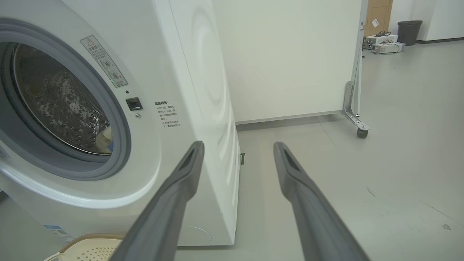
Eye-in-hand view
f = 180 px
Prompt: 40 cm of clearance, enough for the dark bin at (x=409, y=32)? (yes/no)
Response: Yes

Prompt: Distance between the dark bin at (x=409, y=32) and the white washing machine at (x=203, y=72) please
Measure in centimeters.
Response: Approximately 330.6 cm

